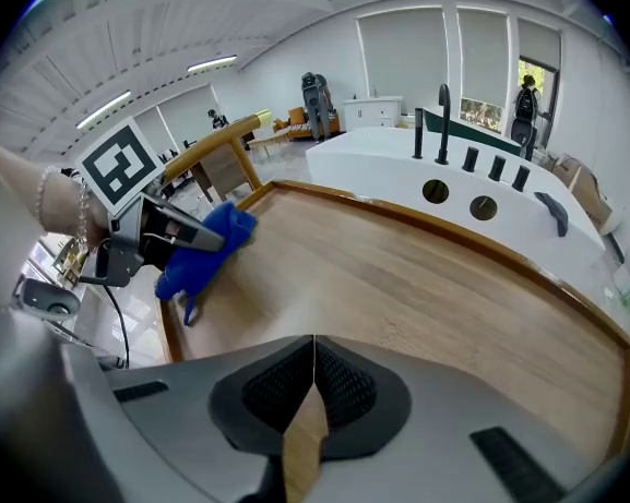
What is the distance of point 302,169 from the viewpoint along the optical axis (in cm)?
221.5

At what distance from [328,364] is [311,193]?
228 mm

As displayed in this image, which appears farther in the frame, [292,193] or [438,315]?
[292,193]

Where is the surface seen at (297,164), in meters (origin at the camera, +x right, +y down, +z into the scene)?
(-0.276, -1.384, 2.451)

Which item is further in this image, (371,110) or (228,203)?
(371,110)

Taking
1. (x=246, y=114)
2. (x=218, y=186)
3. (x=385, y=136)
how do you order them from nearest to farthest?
1. (x=385, y=136)
2. (x=218, y=186)
3. (x=246, y=114)

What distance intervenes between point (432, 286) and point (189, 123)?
5782 millimetres

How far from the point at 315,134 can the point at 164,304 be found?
12.243 feet

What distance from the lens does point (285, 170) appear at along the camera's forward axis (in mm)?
2355

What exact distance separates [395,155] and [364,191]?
237 millimetres

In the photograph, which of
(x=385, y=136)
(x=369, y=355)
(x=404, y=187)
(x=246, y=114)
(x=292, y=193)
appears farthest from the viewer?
(x=246, y=114)

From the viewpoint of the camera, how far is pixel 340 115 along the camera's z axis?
3.024 metres

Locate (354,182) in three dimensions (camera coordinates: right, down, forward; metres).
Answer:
(0.199, -0.350, 0.798)

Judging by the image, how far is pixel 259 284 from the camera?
0.570 feet

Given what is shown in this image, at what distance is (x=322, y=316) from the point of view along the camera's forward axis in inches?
5.29

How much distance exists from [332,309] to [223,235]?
0.172m

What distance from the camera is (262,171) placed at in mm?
2588

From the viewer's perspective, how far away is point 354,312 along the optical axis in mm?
130

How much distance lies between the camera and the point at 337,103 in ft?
9.338

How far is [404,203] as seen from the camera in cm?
68.5

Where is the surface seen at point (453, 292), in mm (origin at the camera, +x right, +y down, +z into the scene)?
(117, 34, 113)

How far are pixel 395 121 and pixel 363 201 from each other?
3.422m

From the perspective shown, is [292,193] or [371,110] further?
[371,110]
